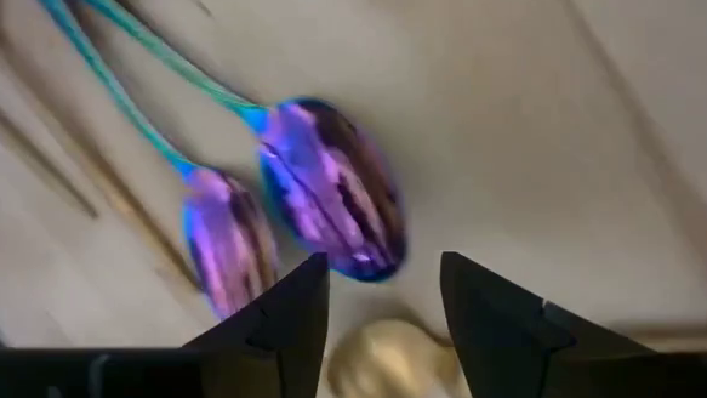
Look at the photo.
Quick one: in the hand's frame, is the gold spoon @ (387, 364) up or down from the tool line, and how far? In the gripper's own frame, the vertical correction needed to align with the gold spoon @ (387, 364) is 49 mm down.
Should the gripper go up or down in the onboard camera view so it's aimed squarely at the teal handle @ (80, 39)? To be aimed dead at the teal handle @ (80, 39), I should move in my camera view up.
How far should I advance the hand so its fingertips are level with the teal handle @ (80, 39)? Along the tool axis, the teal handle @ (80, 39) sits beyond the tool tip by 66 mm.
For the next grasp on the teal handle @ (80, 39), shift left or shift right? With the gripper as reference, the teal handle @ (80, 39) sits to the left.
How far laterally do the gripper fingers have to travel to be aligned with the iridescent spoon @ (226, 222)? The horizontal offset in the image from the tool tip to the iridescent spoon @ (226, 222) is 56 mm to the left.
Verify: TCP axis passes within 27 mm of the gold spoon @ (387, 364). No.
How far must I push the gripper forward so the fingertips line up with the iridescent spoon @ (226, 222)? Along the gripper's pointing direction, the iridescent spoon @ (226, 222) lies ahead of the fingertips by 30 mm.
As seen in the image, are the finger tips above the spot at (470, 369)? Yes.
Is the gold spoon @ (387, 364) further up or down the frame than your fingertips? In the frame, the gold spoon @ (387, 364) appears further down.
